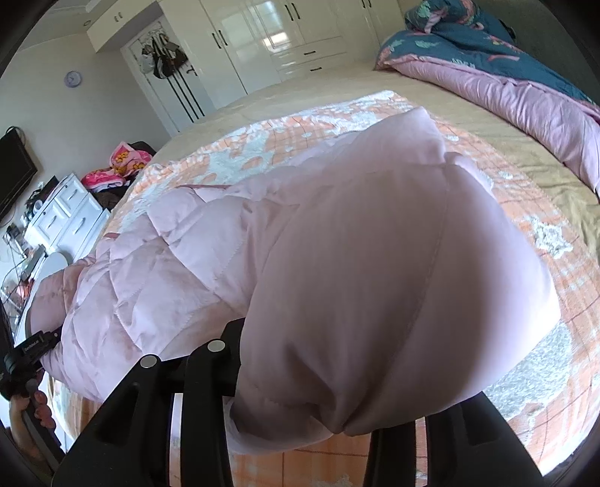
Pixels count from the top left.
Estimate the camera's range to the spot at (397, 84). 625 millimetres
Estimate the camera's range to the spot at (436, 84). 528 millimetres
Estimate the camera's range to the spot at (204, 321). 120 millimetres
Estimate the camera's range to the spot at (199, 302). 129 millimetres
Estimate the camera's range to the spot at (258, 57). 1769 millimetres
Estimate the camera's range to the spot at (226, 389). 60 millimetres
